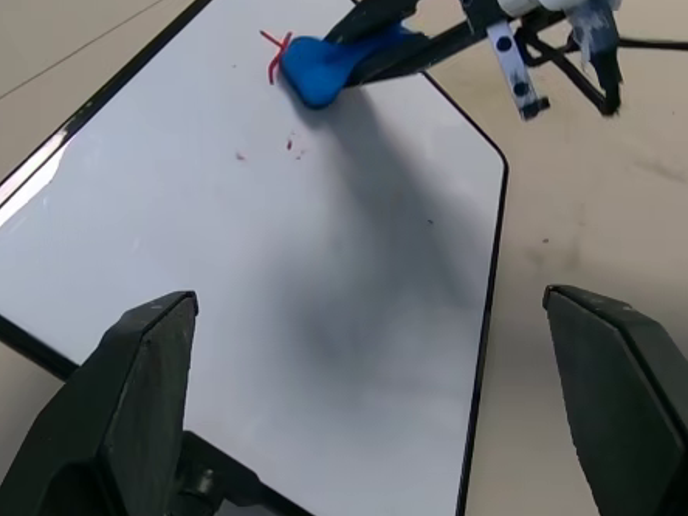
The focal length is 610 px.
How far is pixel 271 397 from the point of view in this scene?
0.662 feet

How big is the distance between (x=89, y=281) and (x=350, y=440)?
0.343 ft

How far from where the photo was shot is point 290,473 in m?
0.193

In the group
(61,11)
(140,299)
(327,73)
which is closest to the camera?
(140,299)

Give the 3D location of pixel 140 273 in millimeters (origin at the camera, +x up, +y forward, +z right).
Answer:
(-5, 188, -63)

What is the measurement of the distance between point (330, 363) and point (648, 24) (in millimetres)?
506

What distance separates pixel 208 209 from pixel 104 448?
5.88 inches

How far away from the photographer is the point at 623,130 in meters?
0.435

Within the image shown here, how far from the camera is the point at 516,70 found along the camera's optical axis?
0.846 ft

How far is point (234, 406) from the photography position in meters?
0.190

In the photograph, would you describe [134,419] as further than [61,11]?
No

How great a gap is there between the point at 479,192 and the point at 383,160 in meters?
0.079

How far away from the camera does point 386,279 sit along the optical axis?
271 millimetres

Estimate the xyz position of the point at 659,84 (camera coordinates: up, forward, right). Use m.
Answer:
(0.132, 0.481, 0.240)

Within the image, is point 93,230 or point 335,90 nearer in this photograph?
point 93,230

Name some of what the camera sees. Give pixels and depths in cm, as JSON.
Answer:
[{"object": "eraser", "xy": [321, 65], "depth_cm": 28.8}]

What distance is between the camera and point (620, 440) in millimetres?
92

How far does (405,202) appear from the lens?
1.003 ft
